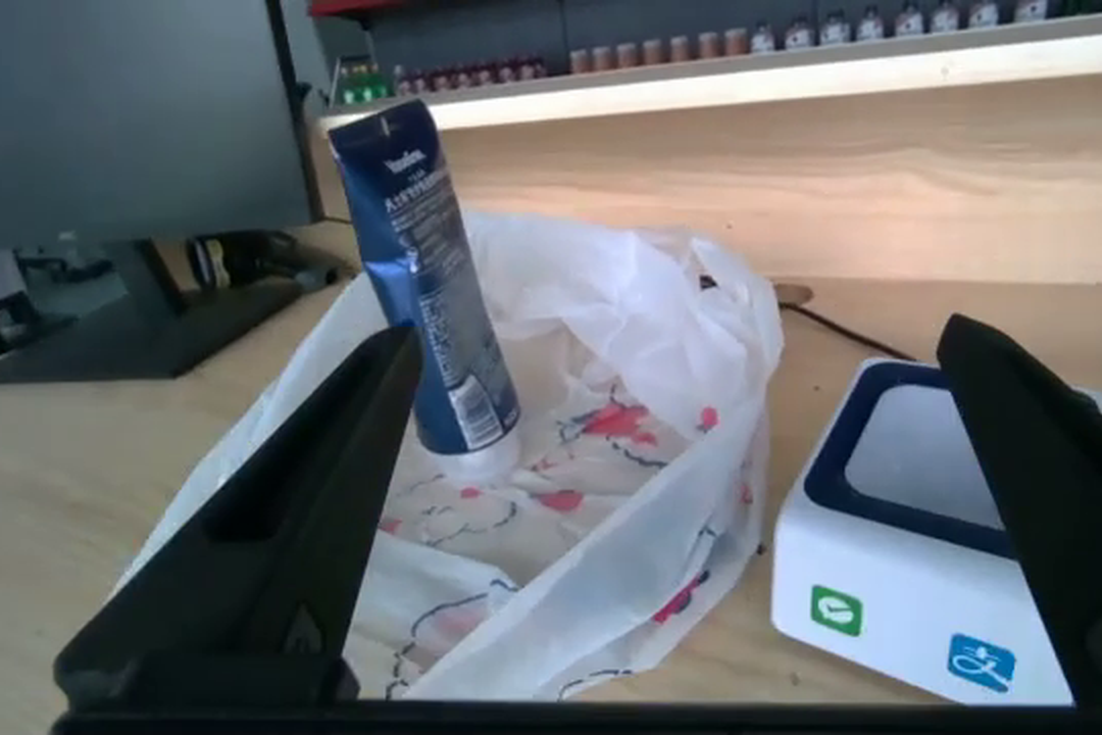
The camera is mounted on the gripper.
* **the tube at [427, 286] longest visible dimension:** 0.17 m
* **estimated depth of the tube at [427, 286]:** 0.31 m
